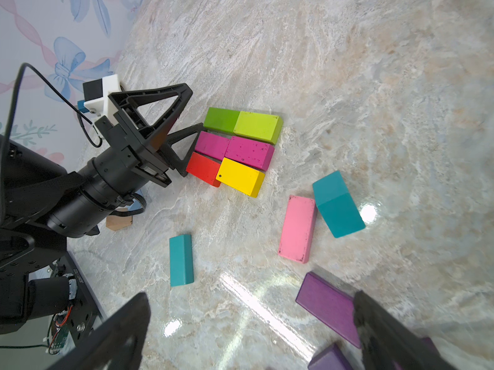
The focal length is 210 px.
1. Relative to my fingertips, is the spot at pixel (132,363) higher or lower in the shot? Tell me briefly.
The spot at pixel (132,363) is lower in the shot.
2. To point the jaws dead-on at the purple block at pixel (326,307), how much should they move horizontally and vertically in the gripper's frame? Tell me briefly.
Move the gripper 63 mm right and 85 mm down.
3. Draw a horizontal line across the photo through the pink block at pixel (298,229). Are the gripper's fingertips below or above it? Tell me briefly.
The gripper's fingertips appear below the pink block at pixel (298,229) in the photo.
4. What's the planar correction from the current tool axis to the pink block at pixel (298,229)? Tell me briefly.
The gripper should go 43 mm right and 43 mm down.
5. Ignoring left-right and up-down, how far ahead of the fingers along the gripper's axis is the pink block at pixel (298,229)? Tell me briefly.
The pink block at pixel (298,229) is 106 mm ahead.
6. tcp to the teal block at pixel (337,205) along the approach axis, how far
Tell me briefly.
Around 98 mm forward.
